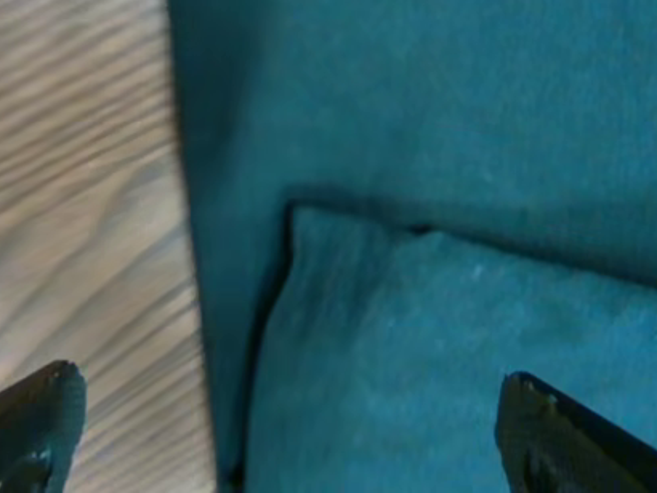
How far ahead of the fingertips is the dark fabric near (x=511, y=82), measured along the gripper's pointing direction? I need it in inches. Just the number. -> 3
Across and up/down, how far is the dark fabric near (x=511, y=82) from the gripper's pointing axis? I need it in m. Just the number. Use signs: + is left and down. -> -0.07, -0.04
